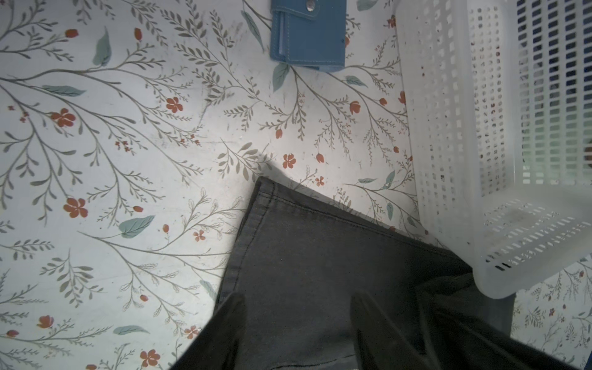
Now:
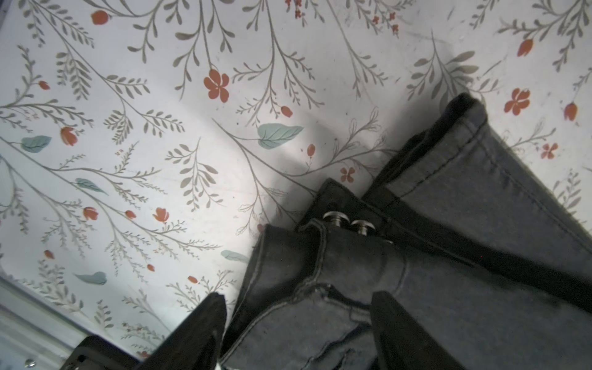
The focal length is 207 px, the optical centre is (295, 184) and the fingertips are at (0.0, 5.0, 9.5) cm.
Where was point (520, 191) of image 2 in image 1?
[316, 215]
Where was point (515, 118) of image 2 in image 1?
[292, 169]
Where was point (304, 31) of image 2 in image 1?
[135, 157]
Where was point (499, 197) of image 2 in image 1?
[305, 223]
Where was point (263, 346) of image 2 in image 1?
out of view
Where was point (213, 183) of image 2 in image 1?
[91, 278]
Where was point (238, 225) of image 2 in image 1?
[123, 303]
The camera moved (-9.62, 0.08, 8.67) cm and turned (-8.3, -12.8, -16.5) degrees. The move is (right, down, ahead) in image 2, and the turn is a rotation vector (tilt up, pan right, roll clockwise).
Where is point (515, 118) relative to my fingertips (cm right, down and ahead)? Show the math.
In image 1: (292, 169)
Lens distortion: small
Without the rotation = (292, 169) rotated by (8.3, 12.8, 16.5) degrees = (348, 144)
Parallax in x = 348 − 515 = -167 px
Pixels from centre = 348 − 295 = 53 px
Depth = (focal length × move right − pixels from centre × move ahead) ÷ parallax = (207 × (-9.62) − 53 × 8.67) ÷ (-167) = (-1991.34 − 459.51) ÷ (-167) = -2450.85 ÷ (-167) = 14.7 cm
Right of the camera ≈ 15.7 cm
Down from the camera ≈ -4.4 cm
From the fingertips = (right, down, depth) − fingertips = (15.7, -4.4, 14.7) − (0.0, 5.0, 9.5) = (15.7, -9.4, 5.2) cm
Would closing now pinch that exact spot? no
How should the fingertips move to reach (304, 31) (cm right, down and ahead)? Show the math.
In image 1: (135, 157)
Lens distortion: small
Without the rotation = (135, 157) rotated by (8.3, 12.8, 16.5) degrees = (210, 97)
Parallax in x = 210 − 304 = -94 px
Pixels from centre = 210 − 295 = -85 px
Depth = (focal length × move right − pixels from centre × move ahead) ÷ parallax = (207 × (-9.62) − (-85) × 8.67) ÷ (-94) = (-1991.34 − (-736.95)) ÷ (-94) = -1254.39 ÷ (-94) = 13.3 cm
Right of the camera ≈ 0.6 cm
Down from the camera ≈ -9.2 cm
From the fingertips = (right, down, depth) − fingertips = (0.6, -9.2, 13.3) − (0.0, 5.0, 9.5) = (0.6, -14.2, 3.8) cm
Would closing now pinch that exact spot? no
